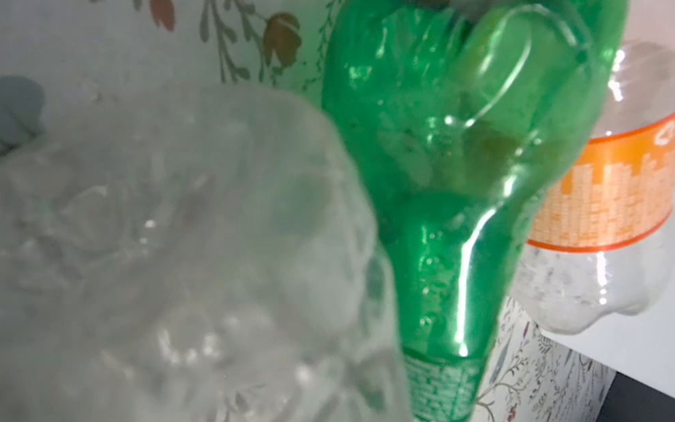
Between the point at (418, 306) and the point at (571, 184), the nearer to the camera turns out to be the point at (418, 306).
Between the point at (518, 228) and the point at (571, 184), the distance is six centimetres.
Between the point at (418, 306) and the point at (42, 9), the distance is nine centimetres.
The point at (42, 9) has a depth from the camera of seven centimetres.
